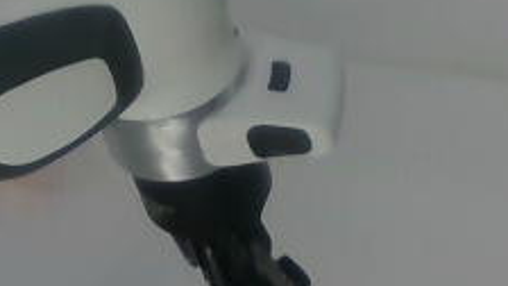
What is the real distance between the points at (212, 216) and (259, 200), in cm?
3.0
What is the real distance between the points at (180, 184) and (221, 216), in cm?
3.2
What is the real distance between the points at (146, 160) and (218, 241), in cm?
9.7
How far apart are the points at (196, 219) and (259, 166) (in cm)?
4.5
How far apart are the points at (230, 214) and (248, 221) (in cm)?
1.5
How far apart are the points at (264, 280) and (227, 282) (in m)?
0.031
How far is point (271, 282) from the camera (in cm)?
76.2
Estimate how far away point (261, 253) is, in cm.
76.5
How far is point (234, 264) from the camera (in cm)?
77.8
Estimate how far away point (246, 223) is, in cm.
75.2
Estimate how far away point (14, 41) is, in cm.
61.6
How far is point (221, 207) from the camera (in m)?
0.737
